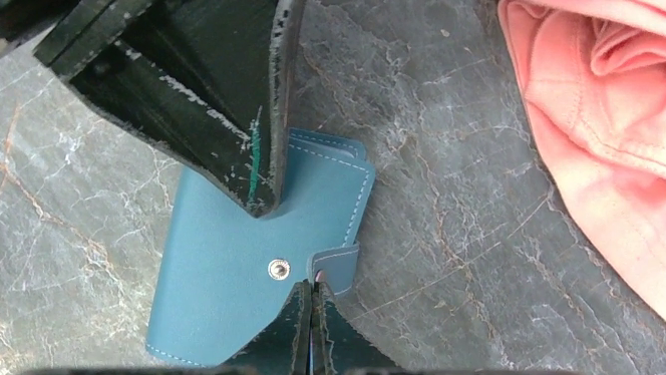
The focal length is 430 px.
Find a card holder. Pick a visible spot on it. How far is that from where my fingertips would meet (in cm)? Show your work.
Where the fingertips would meet: at (312, 291), depth ≈ 15.0 cm
Card holder: at (238, 258), depth ≈ 17.6 cm
Forward = object depth − fingertip depth = 17.6 − 15.0 = 2.6 cm
Right of the fingertips ≈ -3.0 cm
Down from the fingertips ≈ -1.0 cm
Total distance = √(forward² + right² + down²) = √(2.6² + (-3.0)² + (-1.0)²) = 4.1 cm
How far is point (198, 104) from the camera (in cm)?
13.0
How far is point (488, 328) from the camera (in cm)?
20.8
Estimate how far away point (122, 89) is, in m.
0.13
